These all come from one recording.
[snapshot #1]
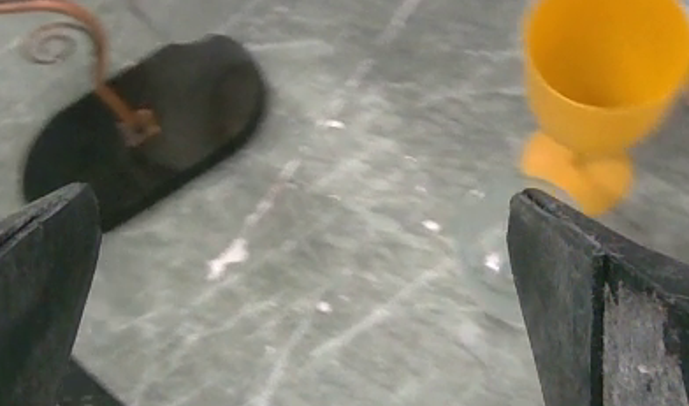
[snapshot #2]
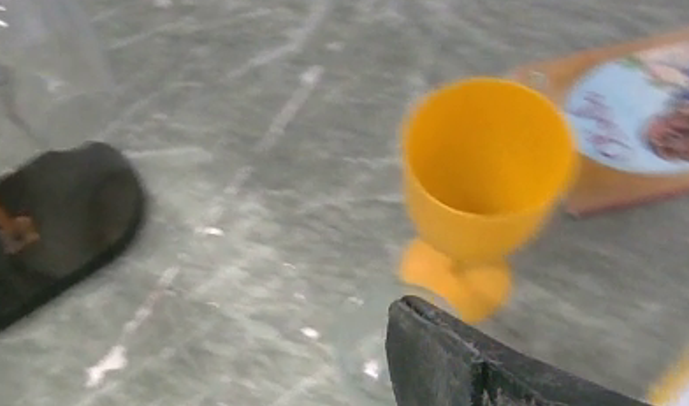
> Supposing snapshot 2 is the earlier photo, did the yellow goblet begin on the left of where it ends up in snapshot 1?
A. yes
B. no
A
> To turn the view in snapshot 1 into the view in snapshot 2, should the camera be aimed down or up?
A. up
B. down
A
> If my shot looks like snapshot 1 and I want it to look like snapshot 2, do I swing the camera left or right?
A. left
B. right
B
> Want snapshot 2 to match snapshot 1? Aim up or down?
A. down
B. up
A
